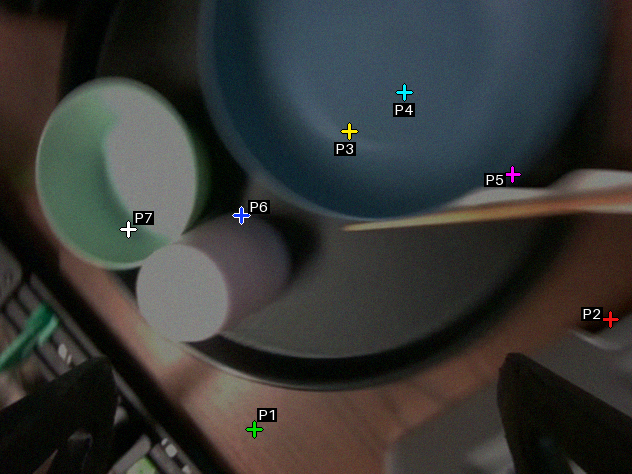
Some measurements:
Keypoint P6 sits 31 centimeters from the camera.
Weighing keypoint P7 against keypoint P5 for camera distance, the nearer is keypoint P5.
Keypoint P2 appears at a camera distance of 27 centimeters.
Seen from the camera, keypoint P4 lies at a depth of 27 centimeters.
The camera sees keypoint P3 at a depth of 28 centimeters.
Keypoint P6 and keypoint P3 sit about 10 centimeters from each other.
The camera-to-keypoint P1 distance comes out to 34 centimeters.
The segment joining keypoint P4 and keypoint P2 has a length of 19 centimeters.
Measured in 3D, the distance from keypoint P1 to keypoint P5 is 27 centimeters.
